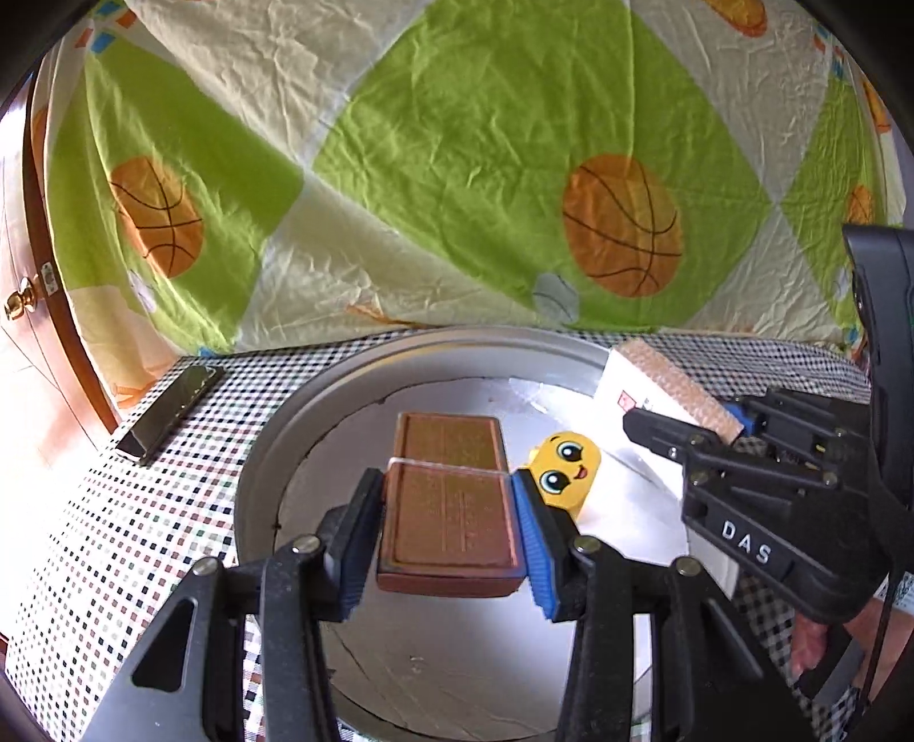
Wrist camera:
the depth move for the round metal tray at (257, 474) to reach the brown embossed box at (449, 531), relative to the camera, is closer
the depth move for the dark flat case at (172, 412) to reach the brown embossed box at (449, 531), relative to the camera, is closer
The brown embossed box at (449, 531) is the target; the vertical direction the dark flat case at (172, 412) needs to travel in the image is down.
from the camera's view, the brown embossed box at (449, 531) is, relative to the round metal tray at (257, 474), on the right.
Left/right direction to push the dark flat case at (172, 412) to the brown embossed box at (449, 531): right.
